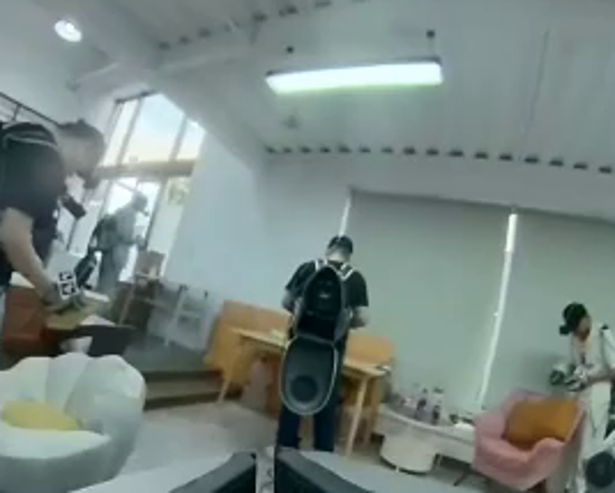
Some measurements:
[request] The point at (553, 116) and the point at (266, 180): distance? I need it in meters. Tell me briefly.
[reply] ~3.20 meters
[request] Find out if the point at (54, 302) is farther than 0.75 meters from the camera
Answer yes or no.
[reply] Yes.
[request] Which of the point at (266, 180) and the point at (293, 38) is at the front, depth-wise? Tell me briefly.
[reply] The point at (293, 38).
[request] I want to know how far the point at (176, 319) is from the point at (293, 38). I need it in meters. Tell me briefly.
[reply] Straight line: 3.01 meters.
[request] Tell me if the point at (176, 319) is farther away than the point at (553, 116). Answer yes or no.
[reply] Yes.
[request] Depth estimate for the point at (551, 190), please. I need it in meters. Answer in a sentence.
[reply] It's 3.17 meters away.
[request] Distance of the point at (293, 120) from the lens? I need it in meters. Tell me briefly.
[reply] Looks like 2.97 meters.
